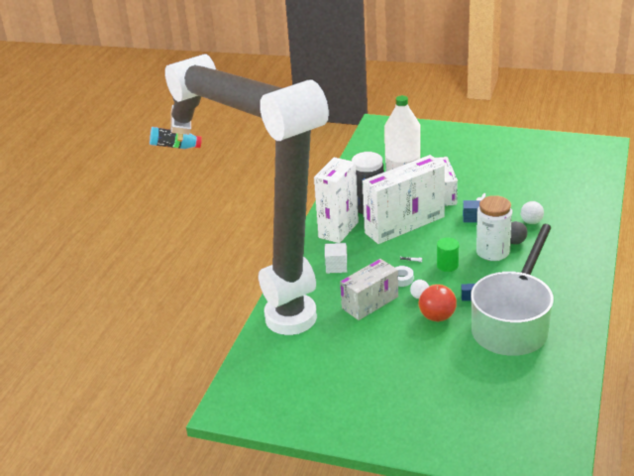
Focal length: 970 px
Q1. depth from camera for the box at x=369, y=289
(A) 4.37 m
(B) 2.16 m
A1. B

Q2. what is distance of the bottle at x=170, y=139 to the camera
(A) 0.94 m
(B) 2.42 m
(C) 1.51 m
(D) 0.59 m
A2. B

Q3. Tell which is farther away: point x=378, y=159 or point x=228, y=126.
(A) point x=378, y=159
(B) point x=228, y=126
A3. B

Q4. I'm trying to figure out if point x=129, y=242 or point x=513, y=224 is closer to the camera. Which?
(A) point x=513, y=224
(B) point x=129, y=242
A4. A

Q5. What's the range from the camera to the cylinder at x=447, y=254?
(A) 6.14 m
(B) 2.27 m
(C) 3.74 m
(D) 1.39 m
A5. B

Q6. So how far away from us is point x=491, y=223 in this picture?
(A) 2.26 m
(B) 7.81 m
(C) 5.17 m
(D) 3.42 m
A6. A

